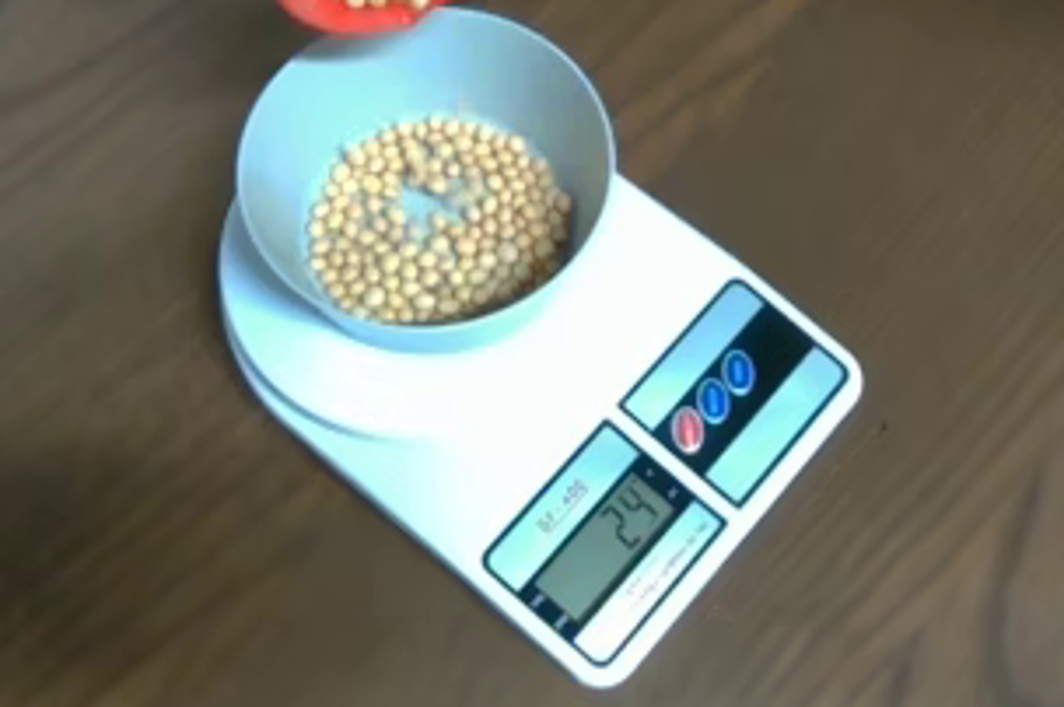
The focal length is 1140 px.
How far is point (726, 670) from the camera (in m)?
0.390
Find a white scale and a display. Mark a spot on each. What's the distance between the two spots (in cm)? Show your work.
White scale: pixel (579, 453), depth ≈ 39.4 cm
Display: pixel (579, 575), depth ≈ 38.3 cm
Gap across the image ≈ 4.1 cm
Depth gap = 39.4 − 38.3 = 1.1 cm
Total distance = √(gap across the image² + depth gap²) = √(4.1² + 1.1²) = 4.2 cm
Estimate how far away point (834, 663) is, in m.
0.390
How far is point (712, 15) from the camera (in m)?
0.480
